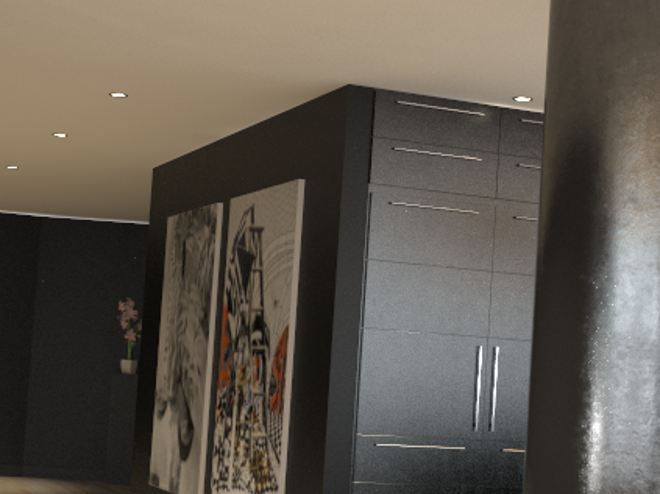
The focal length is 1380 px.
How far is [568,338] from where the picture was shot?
4.19 meters

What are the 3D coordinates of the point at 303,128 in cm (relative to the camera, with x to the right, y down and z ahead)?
(-14, -63, 742)

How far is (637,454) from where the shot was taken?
402cm

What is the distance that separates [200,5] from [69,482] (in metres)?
9.28

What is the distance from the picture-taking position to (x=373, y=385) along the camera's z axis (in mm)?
6817

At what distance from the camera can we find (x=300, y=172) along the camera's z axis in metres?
7.40

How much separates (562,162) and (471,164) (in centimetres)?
280

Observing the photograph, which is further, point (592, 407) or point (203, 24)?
point (203, 24)

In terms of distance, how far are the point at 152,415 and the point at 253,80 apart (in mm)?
3546

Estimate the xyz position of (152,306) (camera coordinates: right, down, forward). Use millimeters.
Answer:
(-1293, 433, 9993)

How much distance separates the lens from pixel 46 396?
47.0ft

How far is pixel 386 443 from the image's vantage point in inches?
269

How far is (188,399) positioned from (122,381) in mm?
5465

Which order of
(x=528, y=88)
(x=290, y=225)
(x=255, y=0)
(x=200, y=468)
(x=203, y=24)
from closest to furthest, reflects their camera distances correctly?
(x=255, y=0) → (x=203, y=24) → (x=528, y=88) → (x=290, y=225) → (x=200, y=468)

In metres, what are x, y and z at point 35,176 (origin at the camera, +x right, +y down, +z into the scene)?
(-2.42, -0.57, 11.31)

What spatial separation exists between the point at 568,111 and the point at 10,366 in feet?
35.7

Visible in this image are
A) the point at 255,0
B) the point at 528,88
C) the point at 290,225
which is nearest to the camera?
the point at 255,0

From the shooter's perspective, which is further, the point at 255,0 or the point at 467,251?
the point at 467,251

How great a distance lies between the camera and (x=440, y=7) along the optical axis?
5.38 meters

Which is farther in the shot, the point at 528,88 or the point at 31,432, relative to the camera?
the point at 31,432

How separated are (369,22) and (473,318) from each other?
1.96 m

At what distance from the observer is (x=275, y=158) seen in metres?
7.79

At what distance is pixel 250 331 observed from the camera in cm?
782
